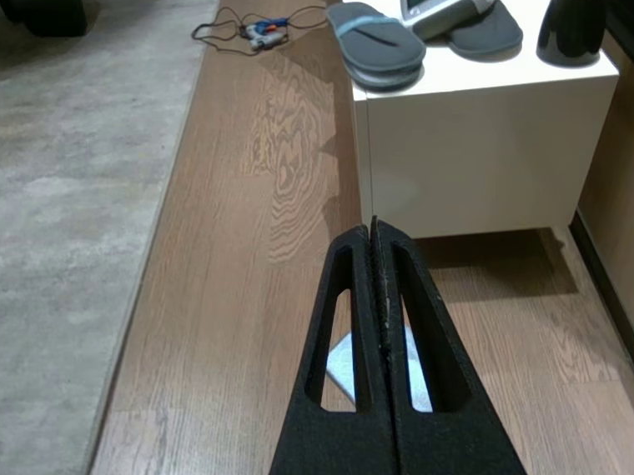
(1) Checking: how far is the white desk at <475, 162> from my camera right now? Reply in plain English.
Solution: The range from the camera to the white desk at <475, 162> is 0.88 m.
(2) Checking: how far is the point at <250, 310> from my camera right now? Reply in plain English.
Solution: The range from the camera to the point at <250, 310> is 1.05 m.
(3) Checking: how far is the floor at <225, 312> from my camera right now? Reply in plain English.
Solution: The range from the camera to the floor at <225, 312> is 1.05 m.
(4) Checking: how far is the point at <123, 2> from my camera right now? Reply in plain English.
Solution: The range from the camera to the point at <123, 2> is 2.21 m.
